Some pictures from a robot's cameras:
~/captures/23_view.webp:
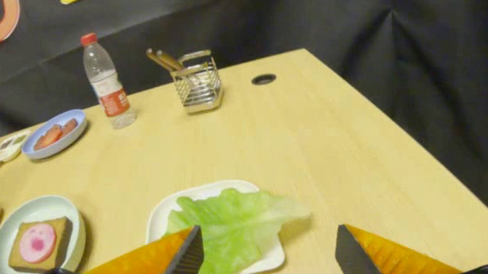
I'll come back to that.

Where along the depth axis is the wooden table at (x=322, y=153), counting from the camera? 343mm
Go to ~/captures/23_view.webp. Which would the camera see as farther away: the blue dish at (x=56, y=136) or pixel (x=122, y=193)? The blue dish at (x=56, y=136)
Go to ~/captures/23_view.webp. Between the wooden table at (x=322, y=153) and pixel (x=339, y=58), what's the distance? 684mm
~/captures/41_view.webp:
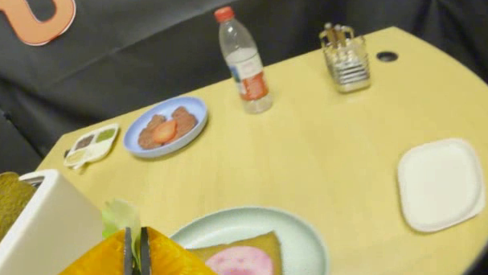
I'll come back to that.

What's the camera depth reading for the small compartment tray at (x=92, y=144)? 585mm
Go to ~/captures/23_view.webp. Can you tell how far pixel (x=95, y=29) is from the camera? 741mm
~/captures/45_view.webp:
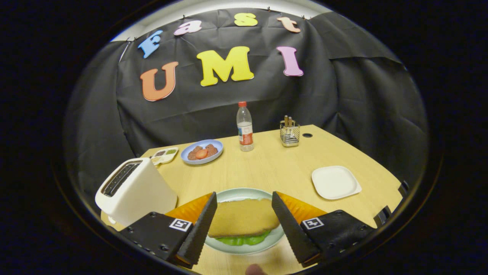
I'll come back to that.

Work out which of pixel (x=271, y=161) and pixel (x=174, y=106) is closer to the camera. Pixel (x=271, y=161)
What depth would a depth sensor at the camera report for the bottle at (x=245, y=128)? 500mm
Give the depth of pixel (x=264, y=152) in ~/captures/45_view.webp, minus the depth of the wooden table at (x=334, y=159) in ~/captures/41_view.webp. 151mm
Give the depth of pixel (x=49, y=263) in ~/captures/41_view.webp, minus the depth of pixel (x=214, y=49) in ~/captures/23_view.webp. -673mm
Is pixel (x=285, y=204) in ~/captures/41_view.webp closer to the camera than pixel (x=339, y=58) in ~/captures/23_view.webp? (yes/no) Yes
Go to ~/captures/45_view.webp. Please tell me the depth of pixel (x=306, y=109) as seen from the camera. 879mm
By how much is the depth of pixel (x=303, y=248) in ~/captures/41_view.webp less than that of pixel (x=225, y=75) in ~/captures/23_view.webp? 474mm
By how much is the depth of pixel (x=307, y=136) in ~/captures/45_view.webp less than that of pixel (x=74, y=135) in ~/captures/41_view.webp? 101mm
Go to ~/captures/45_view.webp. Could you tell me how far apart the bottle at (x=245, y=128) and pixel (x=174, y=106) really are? 561mm
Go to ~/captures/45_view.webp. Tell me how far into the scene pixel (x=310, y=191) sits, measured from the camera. 264mm
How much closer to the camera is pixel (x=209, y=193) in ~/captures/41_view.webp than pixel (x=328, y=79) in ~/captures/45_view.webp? 341mm
